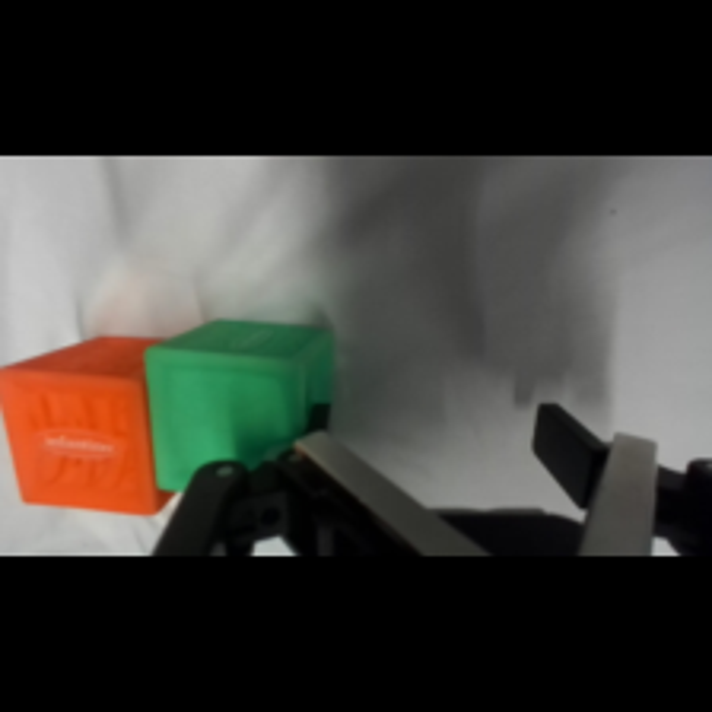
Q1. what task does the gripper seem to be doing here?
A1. Picking up or moving toy blocks

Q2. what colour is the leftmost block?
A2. Orange

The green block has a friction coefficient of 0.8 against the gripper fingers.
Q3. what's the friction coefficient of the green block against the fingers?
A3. The green block's friction coefficient against the fingers is 0.8.

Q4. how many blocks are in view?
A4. There are two blocks.

Q5. Measure the straight-line distance from the red block seen at [87, 430] to the green block seen at [239, 398]. Use millimeters. Tell me briefly.
A5. Looks like 57 mm.

Q6. between the red block seen at [87, 430] and the spot seen at [414, 271] which is further from camera
Answer in a sentence.
A6. I'd go with the spot seen at [414, 271].

Q7. Estimate the distance that separates the surface at [7, 287] and the spot seen at [414, 271]. Use millimeters. Tell me briefly.
A7. Approximately 179 mm.

Q8. Relative to the camera, is the green block seen at [239, 398] nearer than the surface at [373, 437]?
A8. Yes

